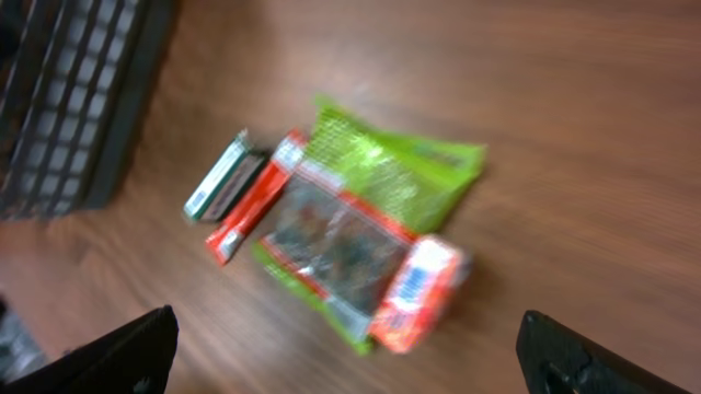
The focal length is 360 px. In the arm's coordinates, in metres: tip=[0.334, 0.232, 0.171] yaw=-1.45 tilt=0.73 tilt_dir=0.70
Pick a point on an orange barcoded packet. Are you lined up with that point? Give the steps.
Orange barcoded packet: at (436, 266)
Spot straight below the gripper: (445, 288)
Offset right in the image ≈ -0.005 m
Offset up in the image ≈ 0.013 m
Image right, in the arm's axes = (cos(yaw), sin(yaw)) = (cos(-1.45), sin(-1.45)) = (0.121, -0.993)
Image up, in the arm's axes = (-sin(yaw), cos(yaw)) = (0.993, 0.121)
Move = offset right * image right + offset up * image up = -0.005 * (0.121, -0.993) + 0.013 * (0.993, 0.121) = (0.012, 0.007) m
Target = tip + move = (0.334, 0.232) + (0.012, 0.007) = (0.346, 0.239) m
Length of the move = sqrt(0.012^2 + 0.007^2) = 0.014 m
Lined up (within 0.02 m)? 0.014 < 0.02, so yes
